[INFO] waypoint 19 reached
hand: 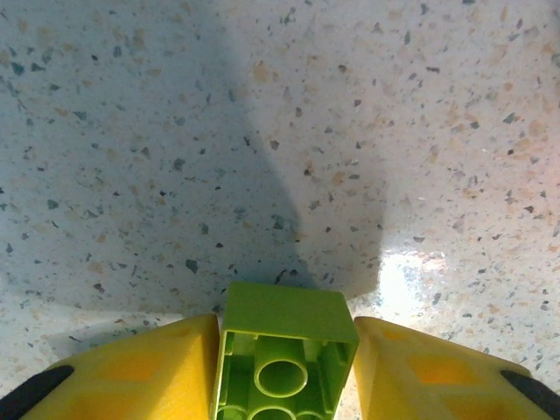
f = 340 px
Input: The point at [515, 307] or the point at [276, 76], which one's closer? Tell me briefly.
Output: That's the point at [276, 76].
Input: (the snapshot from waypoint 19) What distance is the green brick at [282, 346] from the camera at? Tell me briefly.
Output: Approximately 8.3 centimetres.
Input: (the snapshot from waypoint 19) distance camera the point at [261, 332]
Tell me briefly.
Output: Roughly 7.6 centimetres.
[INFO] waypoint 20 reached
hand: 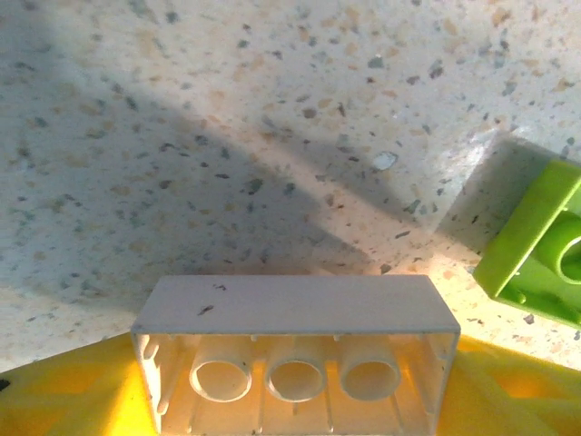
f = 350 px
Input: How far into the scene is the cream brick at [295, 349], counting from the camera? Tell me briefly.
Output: 7.4 centimetres, roughly.
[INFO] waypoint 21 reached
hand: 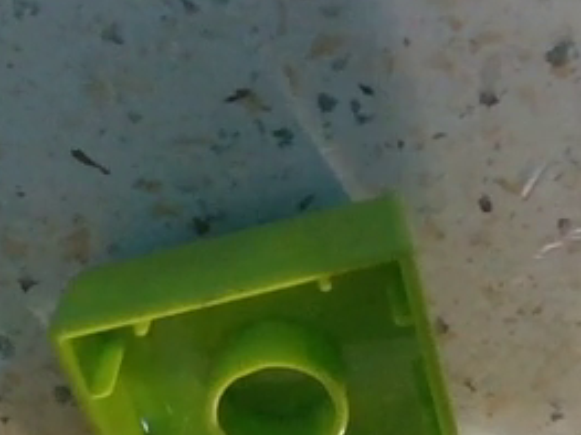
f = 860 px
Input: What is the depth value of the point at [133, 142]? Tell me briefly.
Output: That's 8.1 centimetres.
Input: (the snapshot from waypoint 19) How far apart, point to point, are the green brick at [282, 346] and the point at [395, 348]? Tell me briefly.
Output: 2.7 centimetres or so.
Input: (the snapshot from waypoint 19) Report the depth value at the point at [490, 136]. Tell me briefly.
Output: I'd estimate 8.5 centimetres.
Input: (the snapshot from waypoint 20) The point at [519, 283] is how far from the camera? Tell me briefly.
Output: It's roughly 8.4 centimetres from the lens.
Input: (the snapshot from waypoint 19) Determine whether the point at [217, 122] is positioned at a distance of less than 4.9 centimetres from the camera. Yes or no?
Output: no
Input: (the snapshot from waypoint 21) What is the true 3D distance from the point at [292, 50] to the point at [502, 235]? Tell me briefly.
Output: It's about 2.8 centimetres.
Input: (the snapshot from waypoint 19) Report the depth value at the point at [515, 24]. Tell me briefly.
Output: 7.6 centimetres from the camera.
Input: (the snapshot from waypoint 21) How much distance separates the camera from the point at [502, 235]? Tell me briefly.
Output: Close to 8.5 centimetres.
